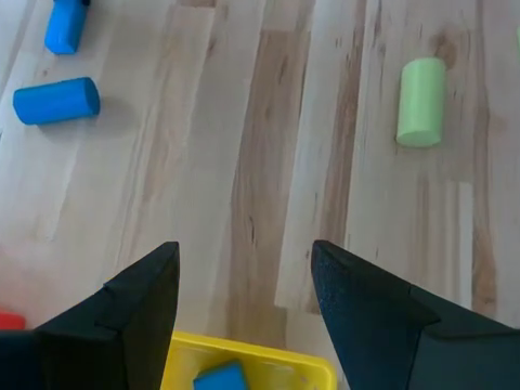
1. Compare the depth of the yellow tray and the blue cylinder seen at (65, 101). Which is farther?
the blue cylinder
2. In the real world, how wide is the blue cylinder seen at (65, 101) (inches)?
about 1.2 inches
3. What would a ruler say the blue cylinder seen at (65, 101) is, lengthwise (inches)?
about 2.6 inches
4. Say the depth of the long blue block seen at (67, 17). Give it in inches.
about 12.4 inches
